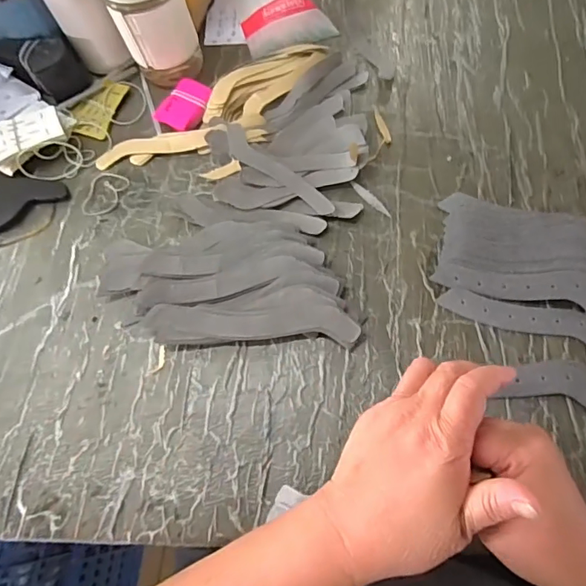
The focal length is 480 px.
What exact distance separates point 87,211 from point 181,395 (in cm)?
23.3

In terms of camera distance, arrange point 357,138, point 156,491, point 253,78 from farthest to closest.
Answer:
point 253,78, point 357,138, point 156,491

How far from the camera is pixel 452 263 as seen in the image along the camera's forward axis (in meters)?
0.456

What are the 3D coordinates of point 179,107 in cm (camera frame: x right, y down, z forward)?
(-12.9, -22.0, 57.1)

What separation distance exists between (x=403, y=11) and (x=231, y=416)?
22.06 inches

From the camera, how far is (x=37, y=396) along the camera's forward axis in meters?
0.476

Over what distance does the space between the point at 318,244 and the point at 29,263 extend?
0.972ft

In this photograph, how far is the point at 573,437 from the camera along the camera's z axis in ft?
1.300

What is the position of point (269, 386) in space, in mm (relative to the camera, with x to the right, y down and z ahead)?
(-17, 82, 450)

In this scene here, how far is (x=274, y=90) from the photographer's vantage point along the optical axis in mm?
562

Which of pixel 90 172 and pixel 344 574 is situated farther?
pixel 90 172

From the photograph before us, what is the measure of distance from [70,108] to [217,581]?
1.738 feet

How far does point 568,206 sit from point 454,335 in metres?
0.196

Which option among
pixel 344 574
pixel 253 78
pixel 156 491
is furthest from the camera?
pixel 253 78

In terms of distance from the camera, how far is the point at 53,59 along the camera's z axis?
22.18 inches

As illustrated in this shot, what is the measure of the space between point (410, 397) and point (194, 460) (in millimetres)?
215

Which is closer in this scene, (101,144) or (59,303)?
(59,303)

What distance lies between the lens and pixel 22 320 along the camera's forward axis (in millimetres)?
507

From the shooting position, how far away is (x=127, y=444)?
44.9 centimetres

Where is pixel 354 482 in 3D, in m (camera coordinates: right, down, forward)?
(0.039, 0.110, 0.292)

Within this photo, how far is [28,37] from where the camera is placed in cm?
58.0

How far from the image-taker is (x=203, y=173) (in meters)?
0.540

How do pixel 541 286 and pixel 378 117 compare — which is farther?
pixel 378 117
